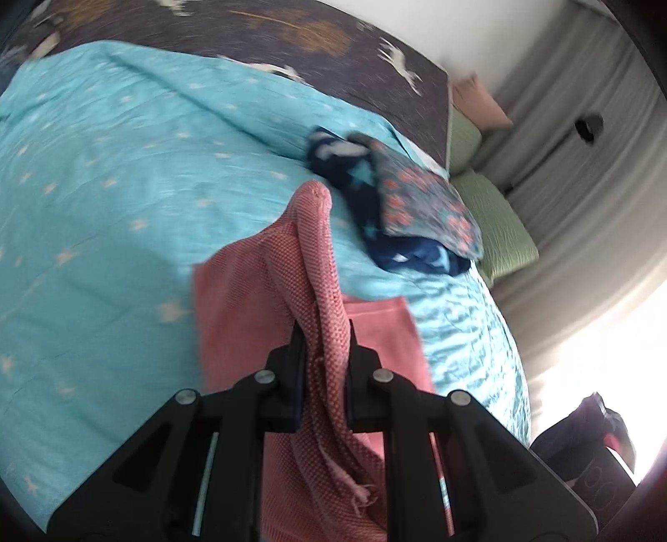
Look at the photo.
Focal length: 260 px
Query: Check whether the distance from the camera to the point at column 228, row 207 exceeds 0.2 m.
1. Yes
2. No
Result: 1. Yes
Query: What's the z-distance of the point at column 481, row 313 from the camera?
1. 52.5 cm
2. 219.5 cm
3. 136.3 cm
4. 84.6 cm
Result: 1. 52.5 cm
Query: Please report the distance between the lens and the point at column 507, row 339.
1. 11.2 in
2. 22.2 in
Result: 2. 22.2 in
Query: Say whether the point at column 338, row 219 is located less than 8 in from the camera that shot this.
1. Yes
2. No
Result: 2. No
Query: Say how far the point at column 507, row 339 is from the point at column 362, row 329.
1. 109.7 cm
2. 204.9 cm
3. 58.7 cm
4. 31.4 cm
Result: 3. 58.7 cm
